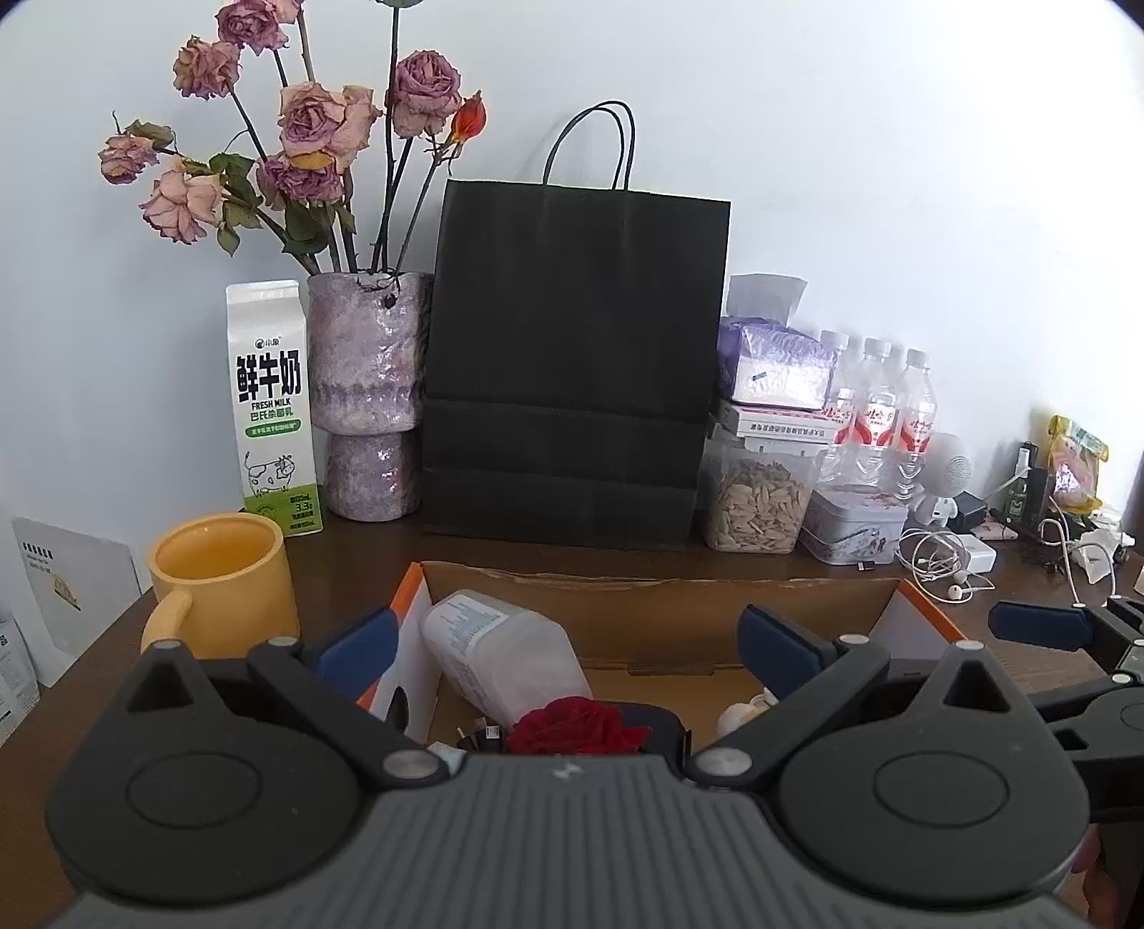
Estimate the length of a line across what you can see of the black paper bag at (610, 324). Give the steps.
Real size ≈ 24.4 cm
Edges: (432, 308), (716, 334)
Apparent size = sqrt((716 - 432)^2 + (334 - 308)^2) = 285 px
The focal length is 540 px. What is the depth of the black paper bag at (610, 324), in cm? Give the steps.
Distance from the camera = focal length * real size / apparent size = 540 * 24.4 / 285 = 46.2 cm
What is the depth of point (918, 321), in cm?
53.2
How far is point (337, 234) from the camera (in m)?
0.42
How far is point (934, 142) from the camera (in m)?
0.45
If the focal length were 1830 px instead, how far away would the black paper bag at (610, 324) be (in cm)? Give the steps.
Distance from the camera = focal length * real size / apparent size = 1830 * 24.4 / 285 = 156.7 cm
